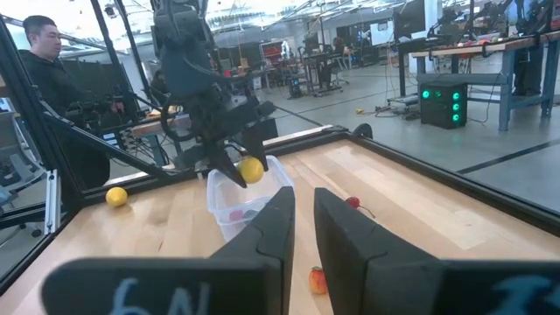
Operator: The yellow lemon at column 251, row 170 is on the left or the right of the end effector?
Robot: left
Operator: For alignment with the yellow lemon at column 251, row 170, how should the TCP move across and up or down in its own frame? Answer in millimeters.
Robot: 55 millimeters to the left; 123 millimeters down
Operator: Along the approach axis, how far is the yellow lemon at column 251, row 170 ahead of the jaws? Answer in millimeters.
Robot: around 315 millimeters
